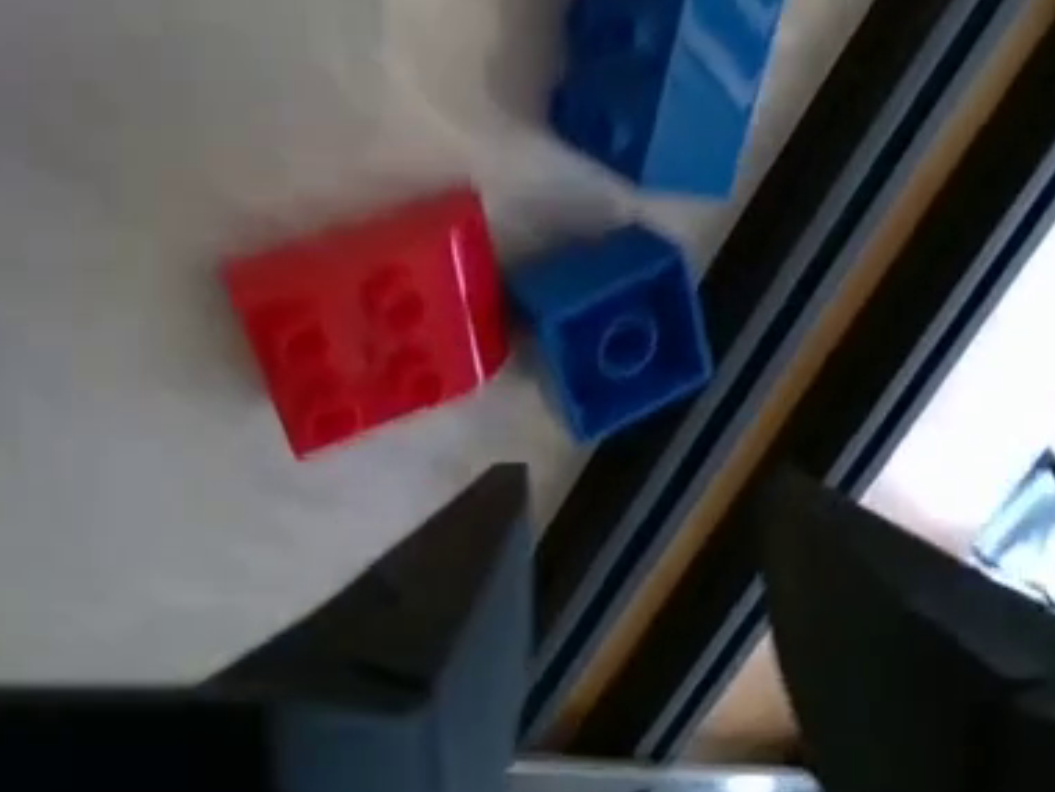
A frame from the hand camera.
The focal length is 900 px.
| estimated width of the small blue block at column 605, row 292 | 1.3 inches |
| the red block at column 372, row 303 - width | 1.8 inches |
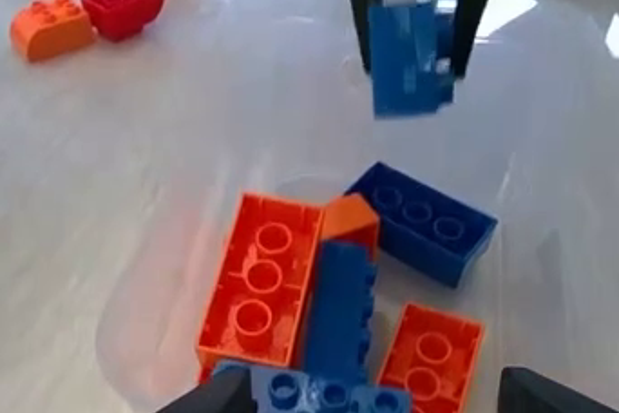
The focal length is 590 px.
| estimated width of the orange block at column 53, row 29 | 1.4 inches |
